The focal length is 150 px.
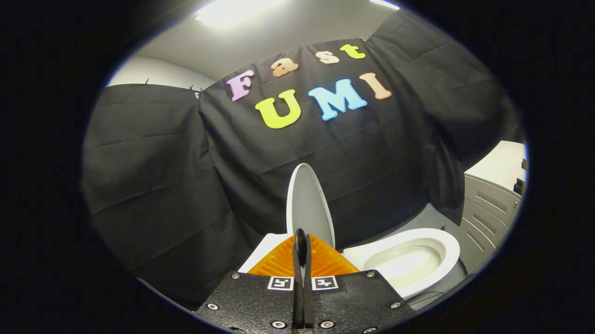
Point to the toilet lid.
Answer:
(309, 204)

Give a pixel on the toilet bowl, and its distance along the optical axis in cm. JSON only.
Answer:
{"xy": [409, 264], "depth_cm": 30.2}

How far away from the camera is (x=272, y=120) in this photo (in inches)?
38.29

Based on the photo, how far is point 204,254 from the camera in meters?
0.640

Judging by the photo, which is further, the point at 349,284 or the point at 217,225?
the point at 217,225

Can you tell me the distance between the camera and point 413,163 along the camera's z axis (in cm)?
98.1

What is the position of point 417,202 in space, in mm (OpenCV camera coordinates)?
(991, 292, 1050)

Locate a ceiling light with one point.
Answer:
(232, 11)

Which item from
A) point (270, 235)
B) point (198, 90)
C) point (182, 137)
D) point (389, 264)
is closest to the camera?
point (389, 264)

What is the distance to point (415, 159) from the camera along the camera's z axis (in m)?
0.974

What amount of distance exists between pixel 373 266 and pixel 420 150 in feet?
3.515

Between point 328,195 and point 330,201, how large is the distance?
0.179 ft

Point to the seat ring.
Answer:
[446,243]

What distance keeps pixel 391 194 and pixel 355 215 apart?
34.3 centimetres

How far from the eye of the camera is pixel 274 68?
3.016ft

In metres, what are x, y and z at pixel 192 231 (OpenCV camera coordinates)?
(-0.657, 0.392, 0.651)

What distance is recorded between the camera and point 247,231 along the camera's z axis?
1.005 m

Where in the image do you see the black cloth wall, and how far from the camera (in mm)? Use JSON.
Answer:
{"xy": [186, 185], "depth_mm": 736}

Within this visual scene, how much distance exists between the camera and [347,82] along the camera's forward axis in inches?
35.59

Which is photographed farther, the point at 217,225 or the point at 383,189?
the point at 383,189

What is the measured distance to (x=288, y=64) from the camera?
91.1cm

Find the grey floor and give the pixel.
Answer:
[432,221]

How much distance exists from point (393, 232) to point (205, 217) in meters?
1.420
